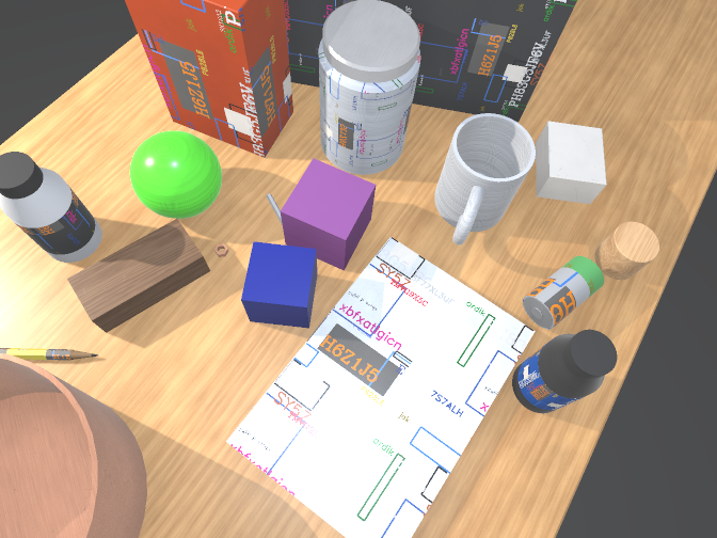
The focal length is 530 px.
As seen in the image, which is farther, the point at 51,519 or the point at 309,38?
the point at 309,38

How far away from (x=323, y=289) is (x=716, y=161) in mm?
413

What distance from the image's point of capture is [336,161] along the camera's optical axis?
486 millimetres

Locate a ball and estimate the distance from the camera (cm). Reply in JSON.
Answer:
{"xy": [176, 174], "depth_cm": 41.1}

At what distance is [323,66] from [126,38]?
1.55 m

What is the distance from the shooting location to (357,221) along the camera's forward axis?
42.0cm

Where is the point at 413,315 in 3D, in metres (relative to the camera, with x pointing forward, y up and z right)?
(0.429, -0.037, 0.045)

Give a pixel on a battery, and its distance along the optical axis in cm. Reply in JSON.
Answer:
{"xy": [563, 291], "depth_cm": 42.1}

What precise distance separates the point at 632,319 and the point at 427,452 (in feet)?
0.70

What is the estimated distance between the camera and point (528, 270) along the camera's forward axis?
464 millimetres

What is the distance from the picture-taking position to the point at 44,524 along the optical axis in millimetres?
363

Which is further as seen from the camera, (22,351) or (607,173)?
(607,173)

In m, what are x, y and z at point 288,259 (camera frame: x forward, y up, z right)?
(0.404, 0.007, -0.052)

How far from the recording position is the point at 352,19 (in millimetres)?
397

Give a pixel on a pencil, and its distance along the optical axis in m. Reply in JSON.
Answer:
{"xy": [17, 351], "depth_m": 0.407}

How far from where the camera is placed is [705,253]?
57.31 inches

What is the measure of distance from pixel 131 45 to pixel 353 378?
16.13 inches

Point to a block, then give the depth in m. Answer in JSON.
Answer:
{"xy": [280, 284], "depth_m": 0.396}

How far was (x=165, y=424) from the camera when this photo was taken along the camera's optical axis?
397 millimetres

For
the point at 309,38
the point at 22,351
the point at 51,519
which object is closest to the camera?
the point at 51,519

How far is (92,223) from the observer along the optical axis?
0.44 m
